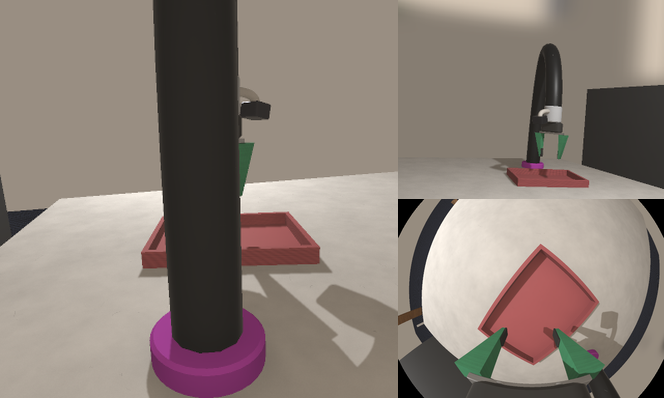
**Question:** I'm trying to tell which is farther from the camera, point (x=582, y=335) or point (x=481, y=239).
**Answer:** point (x=582, y=335)

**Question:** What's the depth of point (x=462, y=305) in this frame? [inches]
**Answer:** 7.6

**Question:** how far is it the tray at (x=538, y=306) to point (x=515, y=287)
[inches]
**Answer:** 2.4

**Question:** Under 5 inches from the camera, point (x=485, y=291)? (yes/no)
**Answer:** No

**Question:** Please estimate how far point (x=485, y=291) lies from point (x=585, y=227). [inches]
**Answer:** 11.4

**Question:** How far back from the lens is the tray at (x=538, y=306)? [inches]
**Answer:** 7.3

